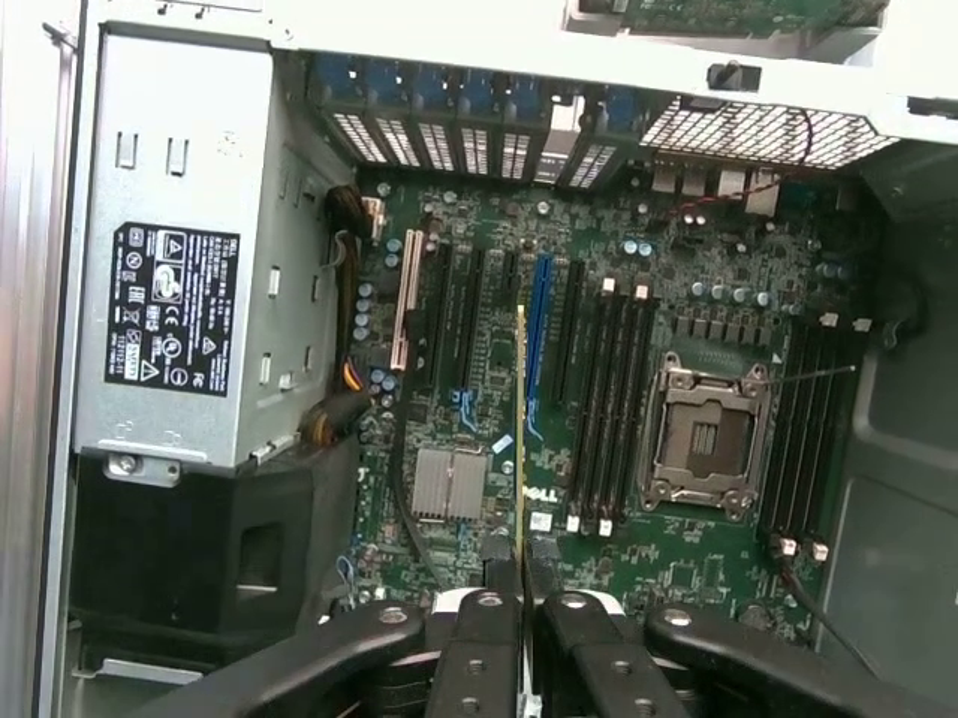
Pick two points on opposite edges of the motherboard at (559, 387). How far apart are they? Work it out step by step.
Actual span ≈ 31.1 cm
Edges: (354, 369), (848, 414)
Apparent span = √((848 − 354)² + (414 − 369)²) = 496 px
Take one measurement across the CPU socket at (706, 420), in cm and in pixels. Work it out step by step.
Actual span ≈ 8.2 cm
Edges: (695, 503), (713, 376)
Apparent span = √((713 − 695)² + (503 − 376)²) = 128 px
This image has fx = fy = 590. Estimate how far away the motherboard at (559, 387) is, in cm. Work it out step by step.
Distance = focal length × actual span ÷ apparent span = 590 × 31.1 ÷ 496 = 37.0 cm
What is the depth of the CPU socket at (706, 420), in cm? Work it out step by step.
Distance = focal length × actual span ÷ apparent span = 590 × 8.2 ÷ 128 = 37.8 cm
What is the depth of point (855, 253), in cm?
36.3
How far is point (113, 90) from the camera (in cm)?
22.3
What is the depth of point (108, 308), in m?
0.231
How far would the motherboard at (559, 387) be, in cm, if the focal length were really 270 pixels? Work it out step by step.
Distance = focal length × actual span ÷ apparent span = 270 × 31.1 ÷ 496 = 16.9 cm
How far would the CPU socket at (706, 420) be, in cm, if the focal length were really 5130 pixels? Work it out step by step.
Distance = focal length × actual span ÷ apparent span = 5130 × 8.2 ÷ 128 = 328.6 cm
